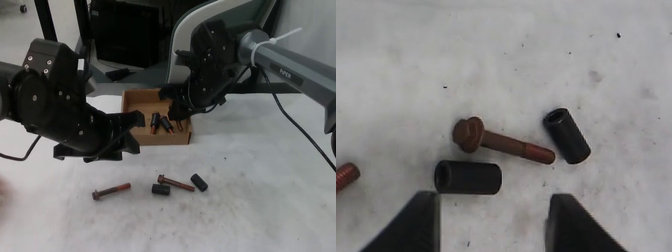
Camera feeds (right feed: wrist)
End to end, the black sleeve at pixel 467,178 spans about 1.4 inches.
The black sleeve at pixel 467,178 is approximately 0.7 inches in width.
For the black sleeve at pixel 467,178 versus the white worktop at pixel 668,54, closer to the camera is the black sleeve.
